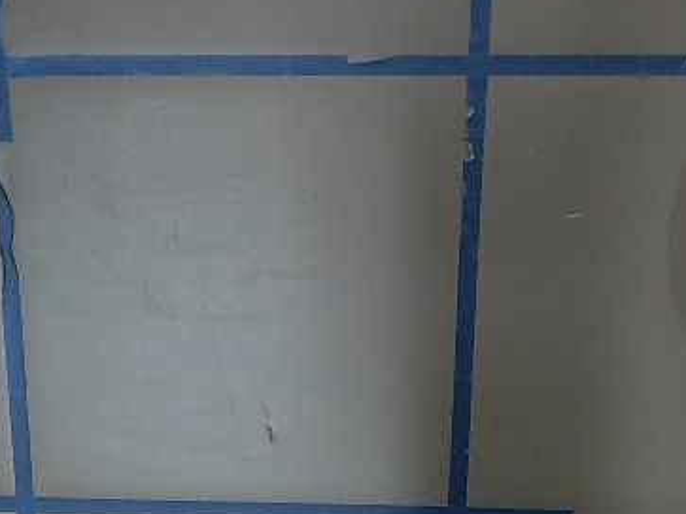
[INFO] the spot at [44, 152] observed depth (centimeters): 45
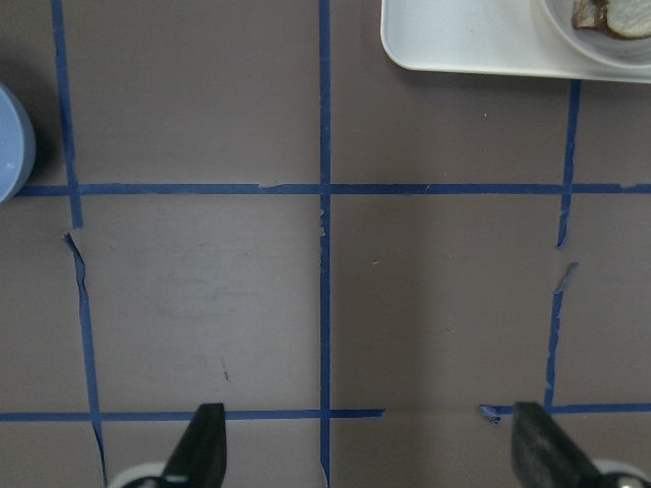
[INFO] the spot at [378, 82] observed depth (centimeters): 44
